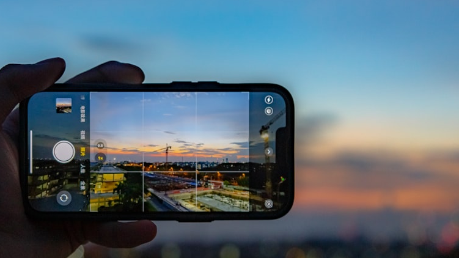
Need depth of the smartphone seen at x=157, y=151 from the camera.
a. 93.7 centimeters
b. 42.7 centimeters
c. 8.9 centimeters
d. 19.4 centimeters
b
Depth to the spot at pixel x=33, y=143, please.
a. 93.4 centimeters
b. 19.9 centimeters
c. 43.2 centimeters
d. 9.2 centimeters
c
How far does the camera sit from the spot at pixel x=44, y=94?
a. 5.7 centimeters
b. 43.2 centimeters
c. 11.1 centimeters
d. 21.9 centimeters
b
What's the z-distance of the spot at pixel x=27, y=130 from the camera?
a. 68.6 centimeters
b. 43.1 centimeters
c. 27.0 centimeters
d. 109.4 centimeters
b
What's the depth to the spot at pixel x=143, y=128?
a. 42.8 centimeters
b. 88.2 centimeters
a
